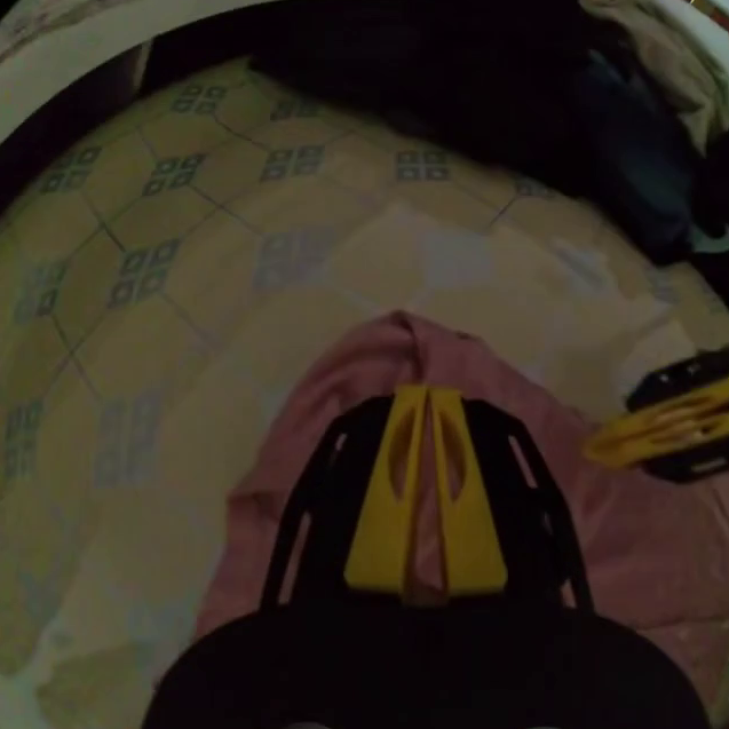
How far does the camera sit from the point at (675, 625)?
a: 14 cm
b: 8 cm
c: 37 cm
d: 23 cm

a: 14 cm

How far does the camera sit from the point at (699, 553)?
a: 24 cm
b: 17 cm
c: 33 cm
d: 47 cm

b: 17 cm

How far does the camera sit from the point at (406, 288)?
a: 50 cm
b: 28 cm

b: 28 cm

How far does the camera sit from the point at (220, 430)?
a: 34 cm
b: 50 cm
c: 23 cm

c: 23 cm

How far does the camera sit from the point at (517, 258)?
a: 30 cm
b: 89 cm
c: 52 cm

a: 30 cm

How far does the camera sit from the point at (207, 168)?
a: 63 cm
b: 115 cm
c: 35 cm
d: 208 cm

c: 35 cm

How far is the point at (359, 173) from me, looking through this camera?
a: 70 cm
b: 35 cm

b: 35 cm

how far is the point at (207, 168) from the point at (359, 173) in real life
a: 19 cm
b: 28 cm

a: 19 cm

